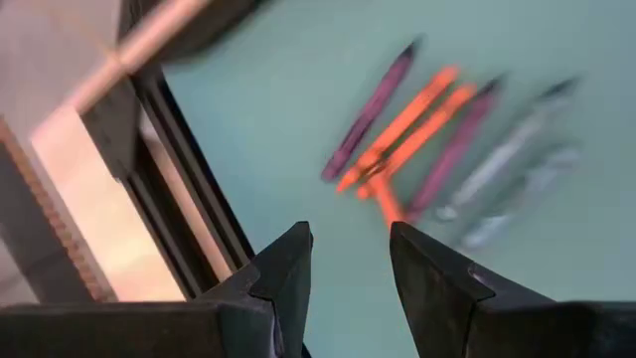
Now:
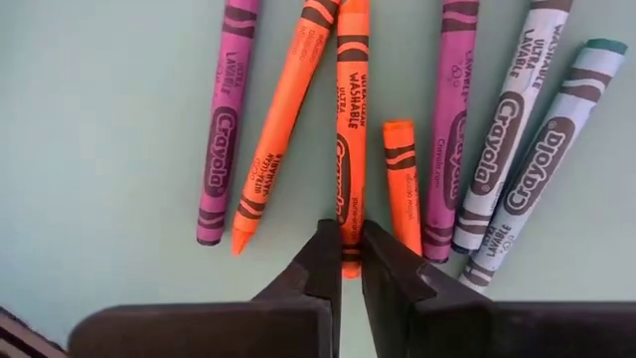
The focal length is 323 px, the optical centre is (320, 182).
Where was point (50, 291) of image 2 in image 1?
[222, 178]
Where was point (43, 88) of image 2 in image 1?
[277, 72]
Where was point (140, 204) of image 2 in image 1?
[298, 147]
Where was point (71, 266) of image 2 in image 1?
[241, 168]
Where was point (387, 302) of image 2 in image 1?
on the gripper
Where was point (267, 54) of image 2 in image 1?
[399, 95]
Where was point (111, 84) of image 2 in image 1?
[313, 82]
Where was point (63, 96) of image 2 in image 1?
[285, 80]
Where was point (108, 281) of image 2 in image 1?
[257, 184]
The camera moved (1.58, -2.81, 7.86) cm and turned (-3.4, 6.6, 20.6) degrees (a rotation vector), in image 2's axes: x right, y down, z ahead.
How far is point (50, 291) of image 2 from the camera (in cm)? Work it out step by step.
Same point in image 1: (222, 178)
Lens distortion: small
Corrected for the turn = (222, 178) rotated by (3.4, -6.6, -20.6) degrees = (182, 202)
Disparity in x = 182 − 50 = 132 px
Pixels from centre = 182 − 320 = -138 px
Depth = (focal length × move right − pixels from centre × move ahead) ÷ disparity = (323 × 1.58 − (-138) × 7.86) ÷ 132 = (510.34 − (-1084.68)) ÷ 132 = 1595.02 ÷ 132 = 12.1 cm
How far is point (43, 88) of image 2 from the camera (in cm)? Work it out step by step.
Same point in image 1: (277, 72)
Lens distortion: small
Corrected for the turn = (277, 72) rotated by (3.4, -6.6, -20.6) degrees = (196, 77)
Disparity in x = 196 − 43 = 153 px
Pixels from centre = 196 − 320 = -124 px
Depth = (focal length × move right − pixels from centre × move ahead) ÷ disparity = (323 × 1.58 − (-124) × 7.86) ÷ 153 = (510.34 − (-974.64)) ÷ 153 = 1484.98 ÷ 153 = 9.7 cm
